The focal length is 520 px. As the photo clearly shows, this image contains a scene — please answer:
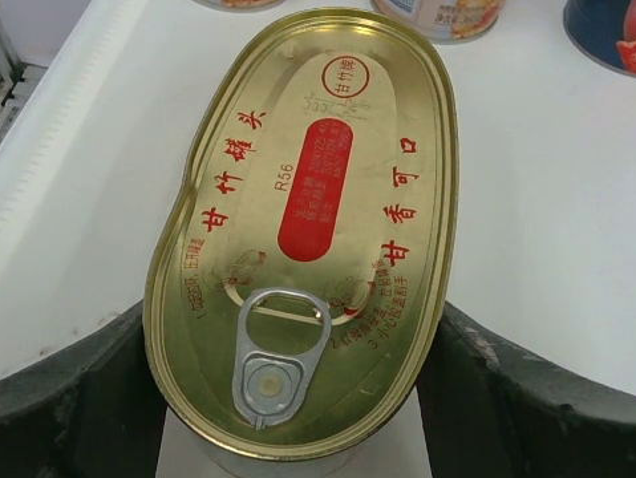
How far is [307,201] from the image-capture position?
0.136 m

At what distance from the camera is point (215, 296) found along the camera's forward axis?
0.391 ft

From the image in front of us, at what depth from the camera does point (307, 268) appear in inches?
4.97

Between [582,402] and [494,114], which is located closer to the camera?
[582,402]

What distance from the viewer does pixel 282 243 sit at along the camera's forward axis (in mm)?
129

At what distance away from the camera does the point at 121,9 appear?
0.731 ft

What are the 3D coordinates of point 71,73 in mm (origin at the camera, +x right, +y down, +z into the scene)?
(-98, -65, 200)

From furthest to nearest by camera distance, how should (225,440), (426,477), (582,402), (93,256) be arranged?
(93,256) > (426,477) > (225,440) > (582,402)

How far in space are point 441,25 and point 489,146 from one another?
0.210ft

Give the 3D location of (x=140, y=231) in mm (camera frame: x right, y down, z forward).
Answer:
(-59, -2, 171)

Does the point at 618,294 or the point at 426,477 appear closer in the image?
the point at 426,477

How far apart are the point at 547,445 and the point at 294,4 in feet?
0.747

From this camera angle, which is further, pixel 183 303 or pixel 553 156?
pixel 553 156

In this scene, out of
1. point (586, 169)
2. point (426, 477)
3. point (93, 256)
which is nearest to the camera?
point (426, 477)

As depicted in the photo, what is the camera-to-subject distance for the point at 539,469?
6.9cm

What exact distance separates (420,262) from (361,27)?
78mm

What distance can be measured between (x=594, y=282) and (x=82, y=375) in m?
0.162

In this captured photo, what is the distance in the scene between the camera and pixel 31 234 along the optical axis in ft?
0.541

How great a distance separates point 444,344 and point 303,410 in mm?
33

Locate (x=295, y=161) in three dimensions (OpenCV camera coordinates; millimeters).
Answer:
(-6, -21, 141)

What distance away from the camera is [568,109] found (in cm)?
22.2

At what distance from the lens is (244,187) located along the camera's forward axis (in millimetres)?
136

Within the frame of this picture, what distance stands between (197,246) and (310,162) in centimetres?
3.9
